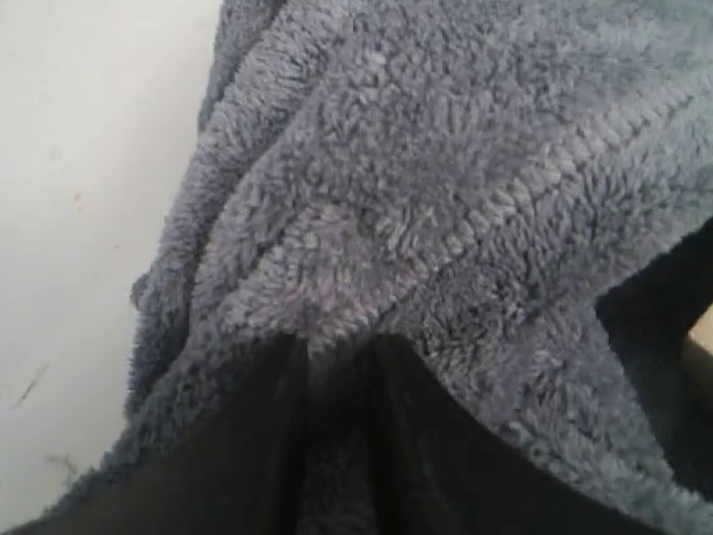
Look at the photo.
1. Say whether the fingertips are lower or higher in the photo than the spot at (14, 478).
higher
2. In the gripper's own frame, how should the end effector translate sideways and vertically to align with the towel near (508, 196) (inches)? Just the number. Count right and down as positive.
(1.2, -1.5)
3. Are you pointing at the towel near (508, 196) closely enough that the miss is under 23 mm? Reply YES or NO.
NO
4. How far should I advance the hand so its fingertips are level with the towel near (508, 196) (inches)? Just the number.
0.5
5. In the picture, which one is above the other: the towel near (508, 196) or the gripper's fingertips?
the towel near (508, 196)
